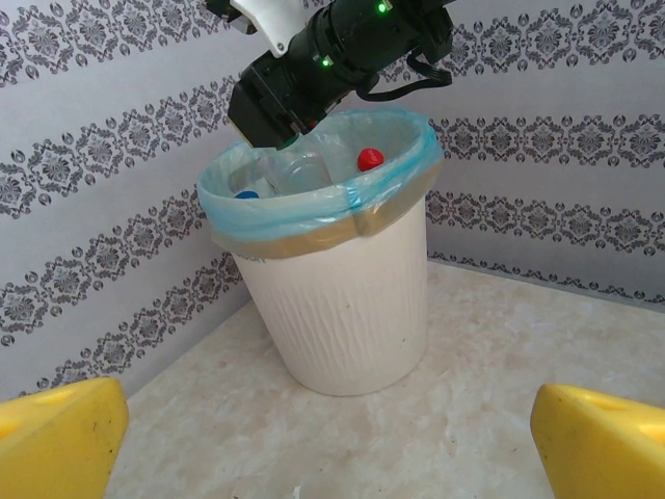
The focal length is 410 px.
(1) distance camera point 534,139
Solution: It's about 59.2 cm away.
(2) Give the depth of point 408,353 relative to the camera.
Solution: The camera is 52.4 cm from point 408,353.
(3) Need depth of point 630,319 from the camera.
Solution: Close to 53.5 cm.
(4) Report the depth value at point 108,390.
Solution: Approximately 8.7 cm.
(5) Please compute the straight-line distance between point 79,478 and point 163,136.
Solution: Just about 60.2 cm.
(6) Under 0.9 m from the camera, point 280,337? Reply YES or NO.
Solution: YES.
